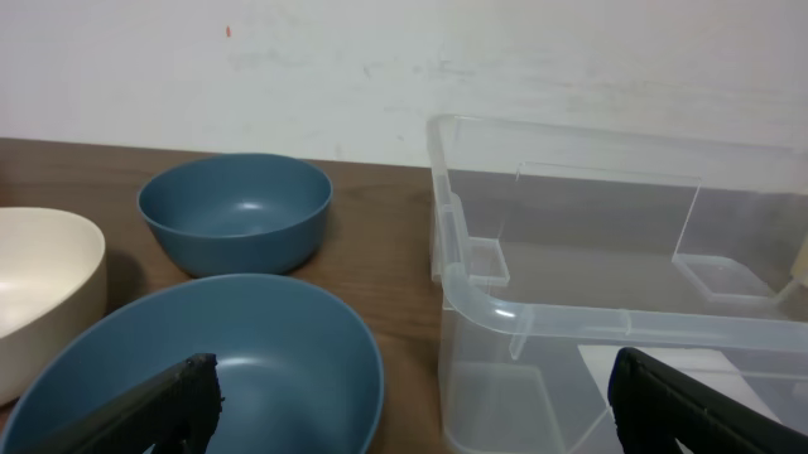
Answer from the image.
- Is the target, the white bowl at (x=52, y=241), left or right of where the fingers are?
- Left.
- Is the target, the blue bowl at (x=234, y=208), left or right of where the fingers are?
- Left.
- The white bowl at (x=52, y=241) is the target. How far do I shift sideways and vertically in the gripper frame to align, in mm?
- 285 mm left / 82 mm down.
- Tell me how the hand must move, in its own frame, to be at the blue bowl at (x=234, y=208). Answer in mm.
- 186 mm left / 103 mm down / 334 mm forward.
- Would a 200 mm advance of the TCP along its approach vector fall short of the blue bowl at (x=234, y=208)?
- Yes.
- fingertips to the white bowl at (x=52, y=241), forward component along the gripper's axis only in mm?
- 217 mm.
